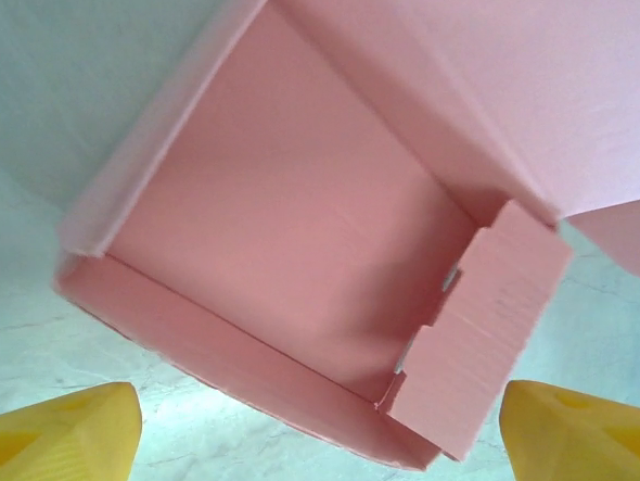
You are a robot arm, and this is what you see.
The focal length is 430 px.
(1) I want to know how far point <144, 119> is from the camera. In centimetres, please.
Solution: 13 centimetres.
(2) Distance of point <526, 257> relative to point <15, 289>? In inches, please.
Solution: 7 inches.
